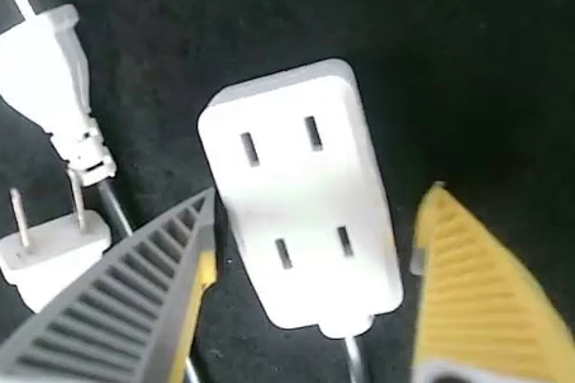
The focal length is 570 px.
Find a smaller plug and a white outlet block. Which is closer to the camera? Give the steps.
Smaller plug: pixel (43, 258), depth ≈ 12.9 cm
White outlet block: pixel (288, 147), depth ≈ 10.4 cm
Comparison: 10.4 < 12.9
Closer to the camera: white outlet block
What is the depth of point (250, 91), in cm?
10.6
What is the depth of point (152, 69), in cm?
13.0
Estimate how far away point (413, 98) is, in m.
0.119
